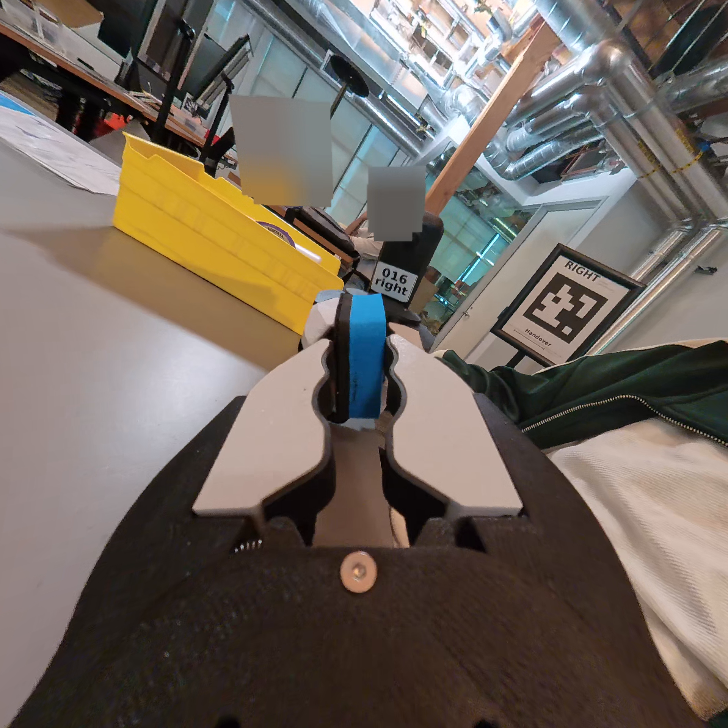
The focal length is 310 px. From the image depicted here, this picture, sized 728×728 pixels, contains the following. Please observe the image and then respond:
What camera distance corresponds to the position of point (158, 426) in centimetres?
18.9

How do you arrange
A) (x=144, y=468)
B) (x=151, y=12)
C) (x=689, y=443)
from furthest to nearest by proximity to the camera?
(x=151, y=12) > (x=689, y=443) > (x=144, y=468)

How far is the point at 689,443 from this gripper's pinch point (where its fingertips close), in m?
0.333

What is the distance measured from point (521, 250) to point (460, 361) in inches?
157.02

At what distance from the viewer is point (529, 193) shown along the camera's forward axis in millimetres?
4020

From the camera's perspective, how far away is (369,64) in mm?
4183

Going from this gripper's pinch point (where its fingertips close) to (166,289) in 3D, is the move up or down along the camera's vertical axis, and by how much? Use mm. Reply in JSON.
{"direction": "up", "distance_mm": 71}

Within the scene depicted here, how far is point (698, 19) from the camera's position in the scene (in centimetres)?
201.7

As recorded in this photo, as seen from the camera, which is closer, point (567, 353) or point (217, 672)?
point (217, 672)

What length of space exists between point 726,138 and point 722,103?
0.228 meters

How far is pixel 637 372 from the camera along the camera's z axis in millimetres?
357

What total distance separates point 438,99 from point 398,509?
17.032 feet

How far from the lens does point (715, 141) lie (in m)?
2.109

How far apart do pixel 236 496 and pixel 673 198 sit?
352.9 centimetres

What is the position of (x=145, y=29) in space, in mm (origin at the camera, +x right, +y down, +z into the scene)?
(-600, -916, 837)

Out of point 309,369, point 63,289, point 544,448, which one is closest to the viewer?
point 309,369

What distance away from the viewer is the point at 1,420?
0.142 m

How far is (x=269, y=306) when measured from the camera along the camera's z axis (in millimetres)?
424

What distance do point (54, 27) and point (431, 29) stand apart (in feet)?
11.438

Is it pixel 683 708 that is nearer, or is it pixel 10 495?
pixel 683 708

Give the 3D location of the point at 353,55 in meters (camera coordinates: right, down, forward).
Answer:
(-0.145, -4.299, 4.257)

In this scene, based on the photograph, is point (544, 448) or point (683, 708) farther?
point (544, 448)

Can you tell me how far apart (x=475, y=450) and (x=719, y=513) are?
290 mm

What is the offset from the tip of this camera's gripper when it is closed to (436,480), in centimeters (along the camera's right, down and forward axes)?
(1.8, 3.6, -7.6)

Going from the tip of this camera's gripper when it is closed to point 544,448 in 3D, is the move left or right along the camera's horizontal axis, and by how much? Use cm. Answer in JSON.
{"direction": "right", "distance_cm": 22.6}

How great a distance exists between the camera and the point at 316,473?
0.070m

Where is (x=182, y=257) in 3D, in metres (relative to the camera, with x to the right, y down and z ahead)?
(-0.230, -0.135, 0.387)
